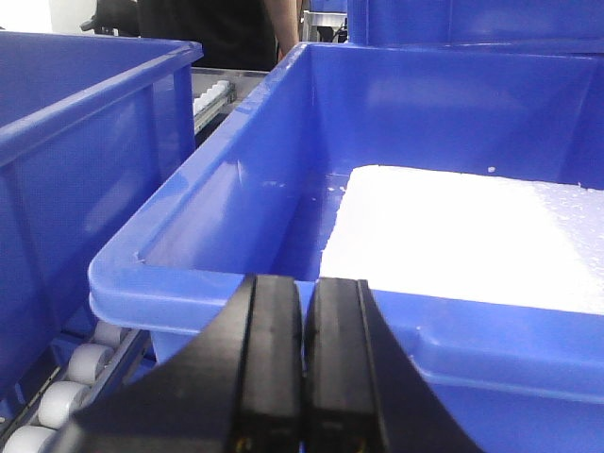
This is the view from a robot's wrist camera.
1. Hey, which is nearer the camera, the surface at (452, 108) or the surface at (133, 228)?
the surface at (133, 228)
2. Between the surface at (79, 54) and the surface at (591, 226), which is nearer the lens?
the surface at (591, 226)
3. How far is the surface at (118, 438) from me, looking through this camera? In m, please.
about 0.061 m
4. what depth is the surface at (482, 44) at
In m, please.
about 0.548 m
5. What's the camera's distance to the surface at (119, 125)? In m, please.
about 0.407 m
